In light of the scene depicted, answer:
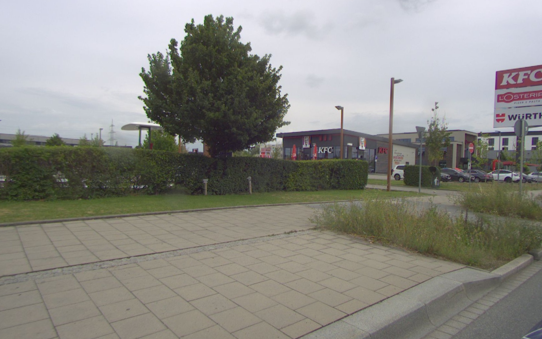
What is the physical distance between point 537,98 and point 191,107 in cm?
7219

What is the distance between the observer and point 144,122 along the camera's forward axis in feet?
53.3

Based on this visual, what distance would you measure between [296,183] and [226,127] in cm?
551

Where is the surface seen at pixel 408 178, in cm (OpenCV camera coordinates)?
(949, 59, 2373)

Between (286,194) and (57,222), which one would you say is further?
(286,194)

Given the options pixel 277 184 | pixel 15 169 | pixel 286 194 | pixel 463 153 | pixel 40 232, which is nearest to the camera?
pixel 40 232

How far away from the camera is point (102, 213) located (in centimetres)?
690

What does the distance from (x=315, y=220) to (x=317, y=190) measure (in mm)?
8102

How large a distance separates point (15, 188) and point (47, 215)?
3.26m

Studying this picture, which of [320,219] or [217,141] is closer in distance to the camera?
[320,219]

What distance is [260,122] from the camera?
1174 centimetres

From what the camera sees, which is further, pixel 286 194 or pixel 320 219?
pixel 286 194

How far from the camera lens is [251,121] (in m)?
10.7

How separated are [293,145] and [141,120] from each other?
40.6 metres

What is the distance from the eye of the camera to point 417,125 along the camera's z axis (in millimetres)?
17049

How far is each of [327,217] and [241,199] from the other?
380 centimetres

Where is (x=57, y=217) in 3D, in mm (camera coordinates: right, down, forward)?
(-4045, 868, 6327)

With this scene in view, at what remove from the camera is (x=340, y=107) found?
94.2 feet

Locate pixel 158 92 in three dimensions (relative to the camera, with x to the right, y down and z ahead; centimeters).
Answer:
(-437, -289, 1310)

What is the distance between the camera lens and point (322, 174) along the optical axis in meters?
16.5

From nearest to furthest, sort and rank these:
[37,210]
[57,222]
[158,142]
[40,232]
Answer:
[40,232] → [57,222] → [37,210] → [158,142]

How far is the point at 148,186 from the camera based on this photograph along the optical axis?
11.0m

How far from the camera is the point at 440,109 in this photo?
2520cm
